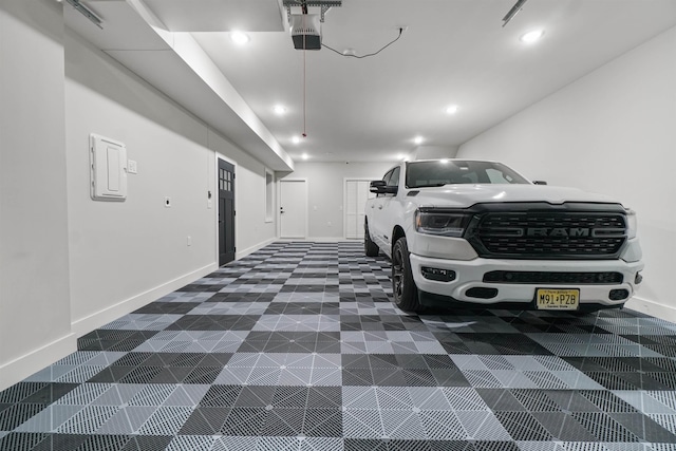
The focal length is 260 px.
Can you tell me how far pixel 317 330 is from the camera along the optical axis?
2.06 metres

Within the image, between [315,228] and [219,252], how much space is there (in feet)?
16.1

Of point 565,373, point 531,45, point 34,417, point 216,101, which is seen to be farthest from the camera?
point 216,101

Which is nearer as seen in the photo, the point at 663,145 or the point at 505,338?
the point at 505,338

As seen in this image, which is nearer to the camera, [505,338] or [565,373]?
[565,373]

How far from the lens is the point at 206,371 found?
1.52m

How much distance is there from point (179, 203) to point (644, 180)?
204 inches

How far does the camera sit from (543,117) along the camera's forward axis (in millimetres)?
4020

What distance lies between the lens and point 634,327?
214cm

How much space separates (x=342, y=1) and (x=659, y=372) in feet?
10.8

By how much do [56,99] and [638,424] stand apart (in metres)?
3.51

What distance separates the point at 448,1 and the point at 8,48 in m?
2.93

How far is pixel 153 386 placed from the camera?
54.5 inches

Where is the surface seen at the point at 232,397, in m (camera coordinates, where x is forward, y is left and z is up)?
(1.29, 0.51, -0.84)

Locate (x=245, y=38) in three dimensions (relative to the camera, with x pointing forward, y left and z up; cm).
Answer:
(267, 93, 188)

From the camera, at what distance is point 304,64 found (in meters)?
3.18

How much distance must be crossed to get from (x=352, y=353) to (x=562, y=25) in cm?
343

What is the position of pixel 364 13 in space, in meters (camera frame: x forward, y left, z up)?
(2.32, -0.24, 1.86)

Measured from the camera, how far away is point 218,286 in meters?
3.39

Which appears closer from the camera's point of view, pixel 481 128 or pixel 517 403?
pixel 517 403

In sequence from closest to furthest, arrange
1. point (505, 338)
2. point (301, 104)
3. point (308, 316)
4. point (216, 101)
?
point (505, 338) < point (308, 316) < point (216, 101) < point (301, 104)

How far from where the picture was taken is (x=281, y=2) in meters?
2.00

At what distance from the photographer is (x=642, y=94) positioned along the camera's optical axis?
2635 mm
